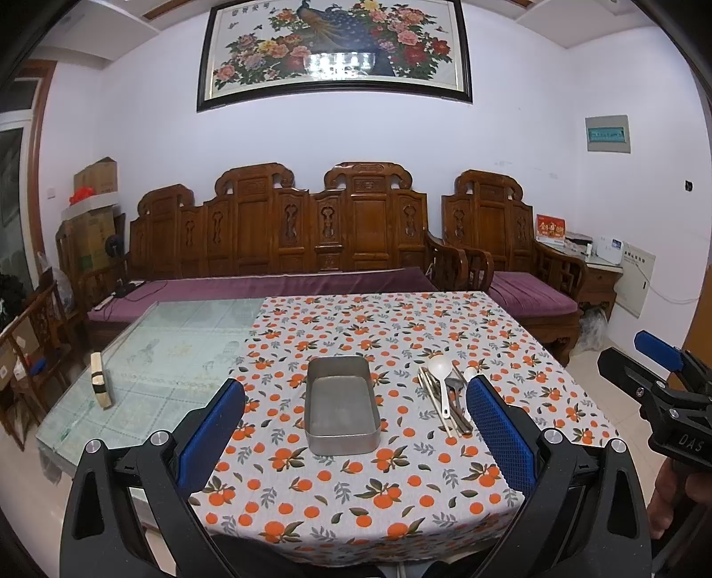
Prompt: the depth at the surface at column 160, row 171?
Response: about 4.6 feet

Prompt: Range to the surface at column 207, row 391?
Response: about 1.7 feet

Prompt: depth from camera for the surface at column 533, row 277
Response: about 4.9 feet

